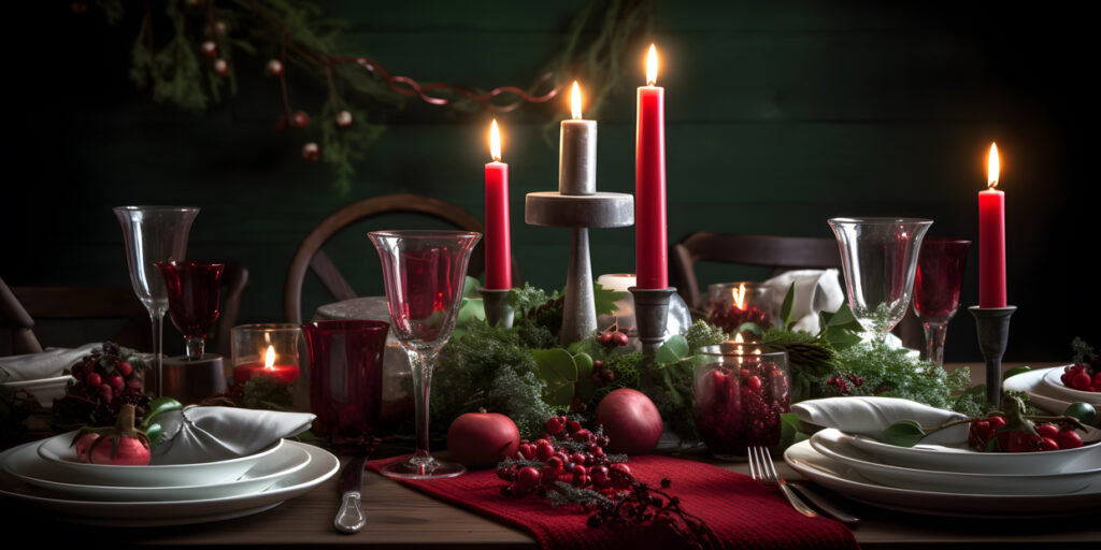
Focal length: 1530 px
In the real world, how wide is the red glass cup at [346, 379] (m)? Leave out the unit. 0.06
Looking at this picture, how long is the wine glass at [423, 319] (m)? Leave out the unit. 0.20
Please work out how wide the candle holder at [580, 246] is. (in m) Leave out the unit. 0.10
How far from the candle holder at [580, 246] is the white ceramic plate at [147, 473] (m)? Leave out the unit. 0.48
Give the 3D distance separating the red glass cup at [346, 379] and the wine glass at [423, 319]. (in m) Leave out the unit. 0.11
